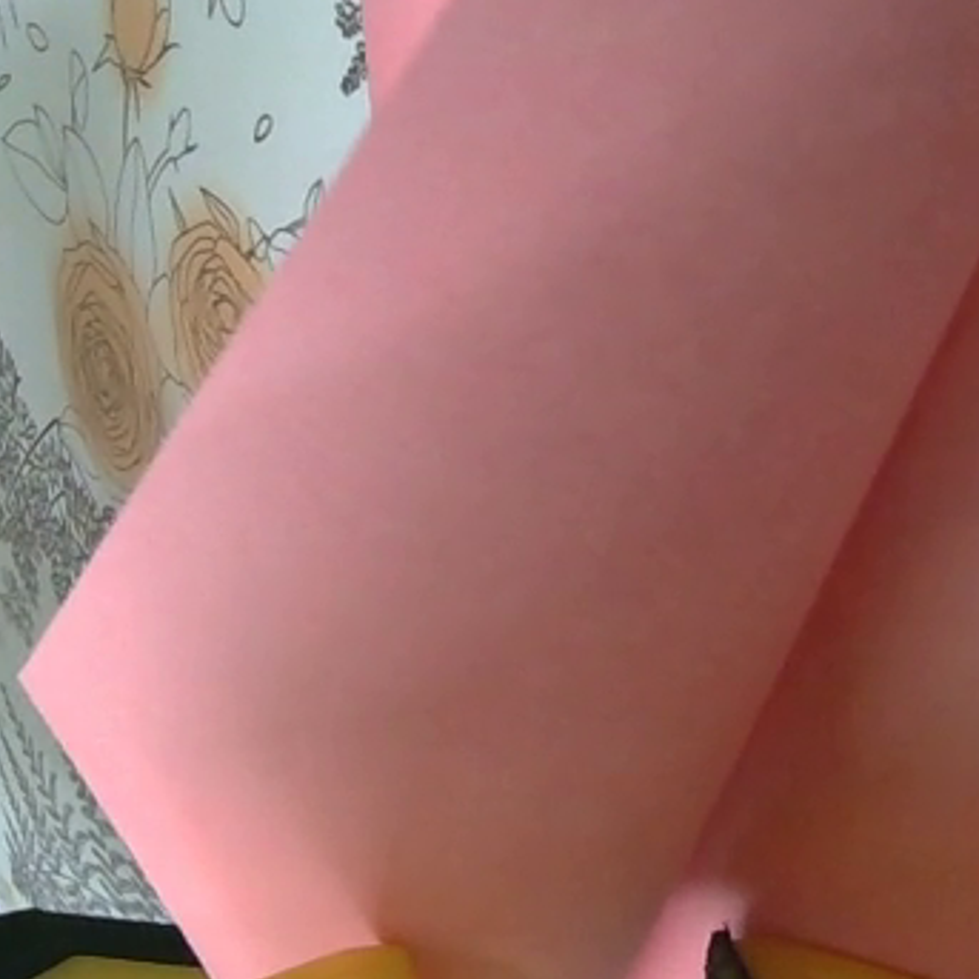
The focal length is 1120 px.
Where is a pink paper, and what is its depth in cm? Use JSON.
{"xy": [412, 666], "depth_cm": 7.7}
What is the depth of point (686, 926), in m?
0.100
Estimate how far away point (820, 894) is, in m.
0.087
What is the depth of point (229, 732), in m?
0.085
